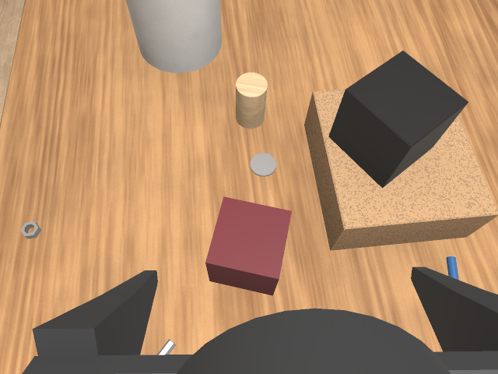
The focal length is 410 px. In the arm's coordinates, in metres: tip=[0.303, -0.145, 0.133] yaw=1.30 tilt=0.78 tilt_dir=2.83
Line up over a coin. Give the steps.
Coin: pixel (263, 164)
Spot straight below the gripper: (262, 329)
Offset right in the image ≈ 0.002 m
Offset up in the image ≈ 0.112 m
Image right, in the arm's axes = (cos(yaw), sin(yaw)) = (cos(1.30), sin(1.30)) = (0.267, 0.964)
Image up, in the arm's axes = (-sin(yaw), cos(yaw)) = (-0.964, 0.267)
Move = offset right × image right + offset up × image up = 0.002 × (0.267, 0.964) + 0.112 × (-0.964, 0.267) = (-0.107, 0.032) m
Target = tip + move = (0.303, -0.145) + (-0.107, 0.032) = (0.196, -0.113) m
Length of the move = √((-0.107)² + 0.032²) = 0.112 m
Lined up to begin with (within 0.02 m)? 0.112 ≥ 0.02, so no
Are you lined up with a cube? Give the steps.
Cube: pixel (248, 245)
Spot straight below the gripper: (262, 329)
Offset right in the image ≈ -0.009 m
Offset up in the image ≈ 0.038 m
Image right, in the arm's axes = (cos(yaw), sin(yaw)) = (cos(1.30), sin(1.30)) = (0.267, 0.964)
Image up, in the arm's axes = (-sin(yaw), cos(yaw)) = (-0.964, 0.267)
Move = offset right × image right + offset up × image up = -0.009 × (0.267, 0.964) + 0.038 × (-0.964, 0.267) = (-0.039, 0.001) m
Target = tip + move = (0.303, -0.145) + (-0.039, 0.001) = (0.264, -0.144) m
Length of the move = √((-0.039)² + 0.001²) = 0.039 m
Lined up (within 0.02 m)? 0.039 ≥ 0.02, so no
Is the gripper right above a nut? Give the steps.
Nut: pixel (29, 226)
Spot straight below the gripper: (262, 329)
Offset right in the image ≈ -0.151 m
Offset up in the image ≈ 0.063 m
Image right, in the arm's axes = (cos(yaw), sin(yaw)) = (cos(1.30), sin(1.30)) = (0.267, 0.964)
Image up, in the arm's axes = (-sin(yaw), cos(yaw)) = (-0.964, 0.267)
Move = offset right × image right + offset up × image up = -0.151 × (0.267, 0.964) + 0.063 × (-0.964, 0.267) = (-0.101, -0.129) m
Target = tip + move = (0.303, -0.145) + (-0.101, -0.129) = (0.202, -0.274) m
Length of the move = √((-0.101)² + (-0.129)²) = 0.164 m
Lined up (within 0.02 m)? 0.164 ≥ 0.02, so no
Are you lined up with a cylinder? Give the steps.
Cylinder: pixel (250, 100)
Spot straight below the gripper: (262, 329)
Offset right in the image ≈ -0.007 m
Offset up in the image ≈ 0.144 m
Image right, in the arm's axes = (cos(yaw), sin(yaw)) = (cos(1.30), sin(1.30)) = (0.267, 0.964)
Image up, in the arm's axes = (-sin(yaw), cos(yaw)) = (-0.964, 0.267)
Move = offset right × image right + offset up × image up = -0.007 × (0.267, 0.964) + 0.144 × (-0.964, 0.267) = (-0.141, 0.032) m
Target = tip + move = (0.303, -0.145) + (-0.141, 0.032) = (0.162, -0.113) m
Length of the move = √((-0.141)² + 0.032²) = 0.145 m
Lined up (within 0.02 m)? 0.145 ≥ 0.02, so no
